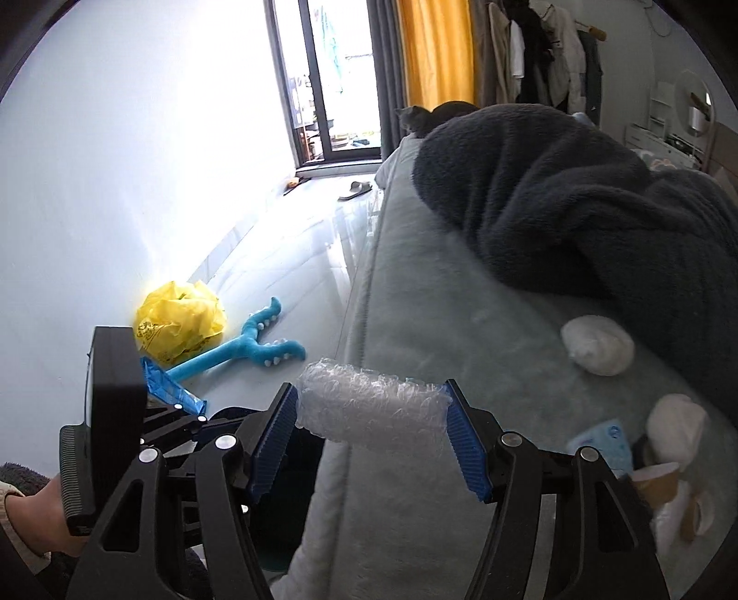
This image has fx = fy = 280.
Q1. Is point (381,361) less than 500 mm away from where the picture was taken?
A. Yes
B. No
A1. A. Yes

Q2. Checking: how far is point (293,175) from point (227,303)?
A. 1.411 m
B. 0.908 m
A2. A. 1.411 m

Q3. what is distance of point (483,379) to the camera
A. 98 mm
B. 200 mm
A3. B. 200 mm

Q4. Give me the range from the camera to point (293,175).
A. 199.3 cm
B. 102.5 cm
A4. A. 199.3 cm

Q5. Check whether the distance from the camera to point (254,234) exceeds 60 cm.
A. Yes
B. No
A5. A. Yes

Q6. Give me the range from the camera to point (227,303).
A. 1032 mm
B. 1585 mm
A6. A. 1032 mm

